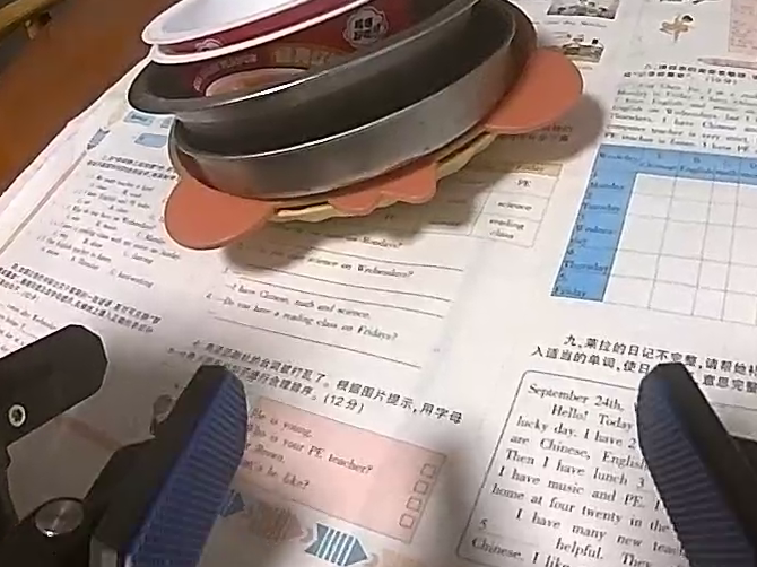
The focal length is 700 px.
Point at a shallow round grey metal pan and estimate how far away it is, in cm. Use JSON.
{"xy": [444, 99], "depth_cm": 22.0}
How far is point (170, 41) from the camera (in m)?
0.22
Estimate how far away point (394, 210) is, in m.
0.26
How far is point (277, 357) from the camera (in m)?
0.22
